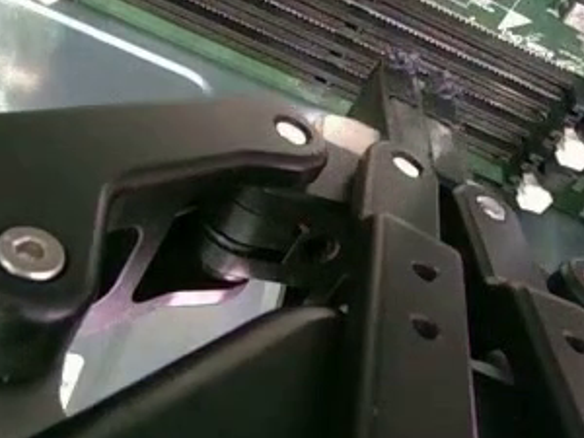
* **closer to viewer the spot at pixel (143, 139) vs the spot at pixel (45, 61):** the spot at pixel (143, 139)
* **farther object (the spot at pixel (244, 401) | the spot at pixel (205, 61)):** the spot at pixel (205, 61)
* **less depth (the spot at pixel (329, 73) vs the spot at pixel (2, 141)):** the spot at pixel (2, 141)
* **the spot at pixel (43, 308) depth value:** 7.0 cm
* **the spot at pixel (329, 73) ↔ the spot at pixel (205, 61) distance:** 3.7 cm
